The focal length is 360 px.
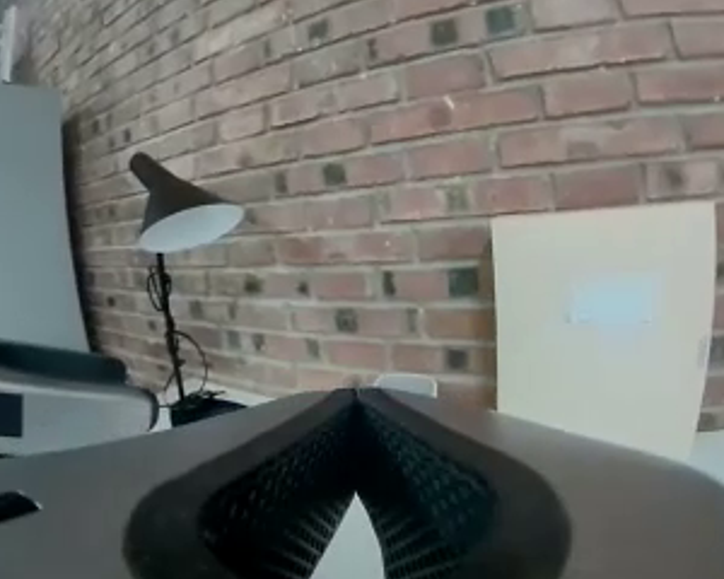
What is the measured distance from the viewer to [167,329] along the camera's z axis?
2.005 feet

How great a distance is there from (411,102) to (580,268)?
0.311 metres

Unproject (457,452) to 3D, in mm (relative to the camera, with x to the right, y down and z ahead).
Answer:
(21, 37, 80)

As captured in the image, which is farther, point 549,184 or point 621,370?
point 549,184

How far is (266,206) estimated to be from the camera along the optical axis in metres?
0.605

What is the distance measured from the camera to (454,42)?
412 millimetres

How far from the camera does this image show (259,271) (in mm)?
647

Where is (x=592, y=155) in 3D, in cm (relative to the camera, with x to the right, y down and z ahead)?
(29.3, -15.7, 39.2)

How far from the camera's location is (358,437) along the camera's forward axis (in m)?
0.114

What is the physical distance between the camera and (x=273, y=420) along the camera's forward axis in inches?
3.85

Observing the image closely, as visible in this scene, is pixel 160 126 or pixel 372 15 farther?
pixel 160 126

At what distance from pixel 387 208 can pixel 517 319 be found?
23.9 centimetres

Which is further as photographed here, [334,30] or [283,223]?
[283,223]

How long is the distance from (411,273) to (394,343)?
11.7 cm

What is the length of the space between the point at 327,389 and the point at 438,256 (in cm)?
31.3

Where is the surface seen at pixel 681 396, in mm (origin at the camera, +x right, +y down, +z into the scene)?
(354, 138, 339)

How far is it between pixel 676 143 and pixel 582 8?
212 millimetres

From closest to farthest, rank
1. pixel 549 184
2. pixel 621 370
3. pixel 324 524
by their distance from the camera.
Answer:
pixel 324 524, pixel 621 370, pixel 549 184

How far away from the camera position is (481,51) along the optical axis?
1.327 feet

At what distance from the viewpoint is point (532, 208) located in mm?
441

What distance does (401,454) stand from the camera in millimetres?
94

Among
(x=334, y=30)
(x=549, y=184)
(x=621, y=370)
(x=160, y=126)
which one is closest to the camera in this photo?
(x=621, y=370)

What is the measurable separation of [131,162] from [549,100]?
677mm
